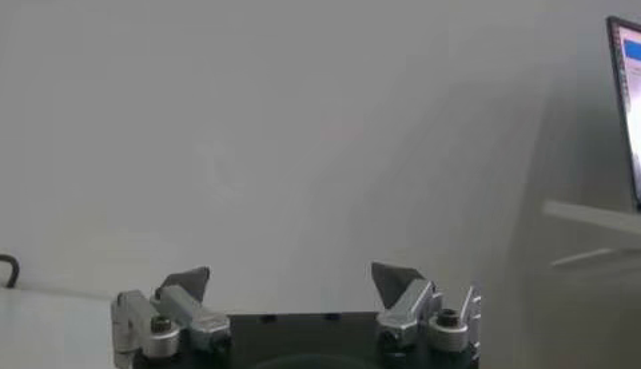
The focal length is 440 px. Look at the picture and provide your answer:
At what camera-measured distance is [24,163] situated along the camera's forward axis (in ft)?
1.520

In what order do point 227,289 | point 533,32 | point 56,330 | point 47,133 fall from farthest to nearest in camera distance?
point 533,32, point 227,289, point 47,133, point 56,330

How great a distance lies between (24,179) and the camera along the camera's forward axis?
46.5 cm

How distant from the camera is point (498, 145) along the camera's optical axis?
25.39 inches

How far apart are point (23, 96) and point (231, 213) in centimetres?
26.9

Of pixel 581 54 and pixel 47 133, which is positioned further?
pixel 581 54

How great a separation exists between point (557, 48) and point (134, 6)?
57.8 centimetres

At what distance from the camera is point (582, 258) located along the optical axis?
0.525m

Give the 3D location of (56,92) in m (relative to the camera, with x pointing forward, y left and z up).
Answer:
(0.464, 0.295, 0.102)

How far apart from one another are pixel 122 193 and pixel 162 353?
1.338 feet

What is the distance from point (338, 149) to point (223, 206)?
16.4 cm

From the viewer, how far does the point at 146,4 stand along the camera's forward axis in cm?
47.9

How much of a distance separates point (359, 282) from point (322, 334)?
1.495ft

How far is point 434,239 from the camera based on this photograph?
63.0cm

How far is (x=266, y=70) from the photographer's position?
20.94 inches

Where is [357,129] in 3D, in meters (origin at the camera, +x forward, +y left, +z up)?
(0.578, -0.046, 0.072)

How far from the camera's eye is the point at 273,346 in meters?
0.147

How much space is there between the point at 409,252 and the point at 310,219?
15.0 centimetres

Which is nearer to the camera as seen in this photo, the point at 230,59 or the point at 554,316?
the point at 230,59

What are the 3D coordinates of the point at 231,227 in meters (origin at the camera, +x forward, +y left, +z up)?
(0.544, 0.112, -0.054)

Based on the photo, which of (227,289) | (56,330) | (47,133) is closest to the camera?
(56,330)

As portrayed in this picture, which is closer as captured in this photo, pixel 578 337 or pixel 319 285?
pixel 319 285

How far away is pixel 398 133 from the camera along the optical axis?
0.596 m
